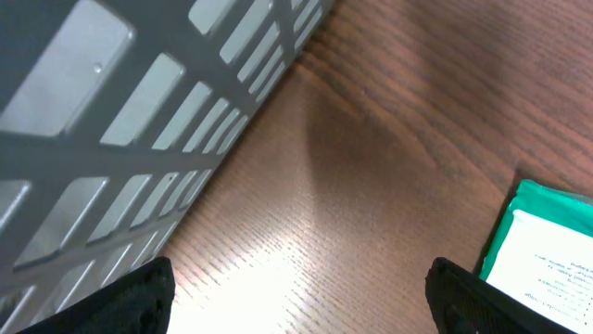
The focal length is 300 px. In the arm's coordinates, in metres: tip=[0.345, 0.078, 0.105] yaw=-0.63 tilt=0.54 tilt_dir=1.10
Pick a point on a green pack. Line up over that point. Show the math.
Green pack: at (547, 250)
Spot straight below the gripper: (312, 228)
Error right in the picture ≈ 0.144 m
Error up in the picture ≈ -0.009 m
Picture right, in the arm's axes = (cos(yaw), sin(yaw)) = (cos(-0.63), sin(-0.63)) = (0.808, -0.589)
Picture up, in the arm's axes = (-sin(yaw), cos(yaw)) = (0.589, 0.808)
Move = error right * picture right + error up * picture up = 0.144 * (0.808, -0.589) + (-0.009) * (0.589, 0.808) = (0.111, -0.092) m
Target = tip + move = (0.345, 0.078) + (0.111, -0.092) = (0.456, -0.014) m
Length of the move = sqrt(0.111^2 + (-0.092)^2) = 0.144 m
Lined up before the move (within 0.02 m)? 0.144 >= 0.02, so no
